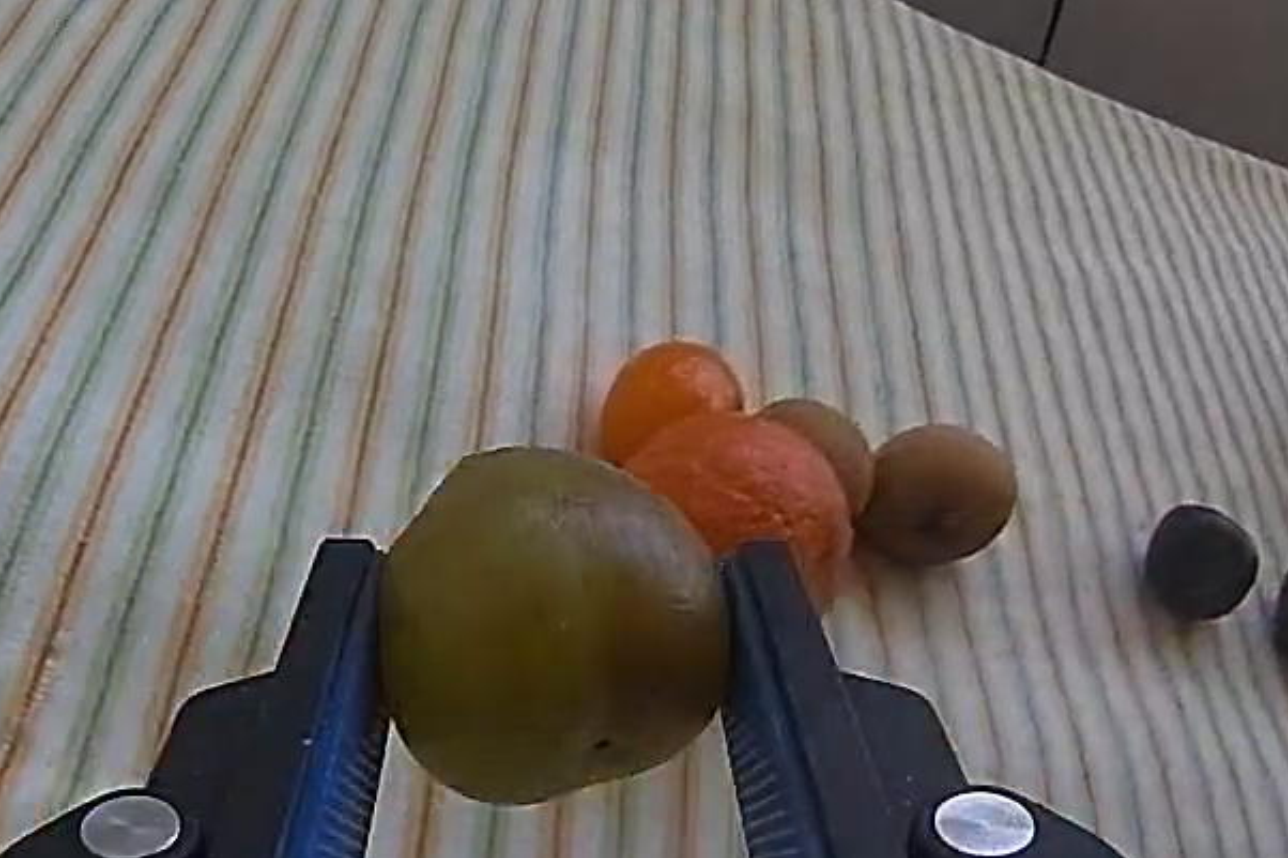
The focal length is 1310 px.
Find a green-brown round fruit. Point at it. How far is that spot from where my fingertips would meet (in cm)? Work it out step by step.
Where the fingertips would meet: pixel (552, 578), depth ≈ 13.1 cm
Green-brown round fruit: pixel (553, 608), depth ≈ 10.3 cm
Ahead = object depth − fingertip depth = 10.3 − 13.1 = -2.8 cm
Right of the fingertips ≈ 0.0 cm
Down from the fingertips ≈ -0.5 cm
Straight-line distance = √(ahead² + right² + down²) = √((-2.8)² + 0.0² + (-0.5)²) = 2.8 cm
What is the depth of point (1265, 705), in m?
0.225
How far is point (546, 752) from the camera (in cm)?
10.5
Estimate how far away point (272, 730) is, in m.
0.089
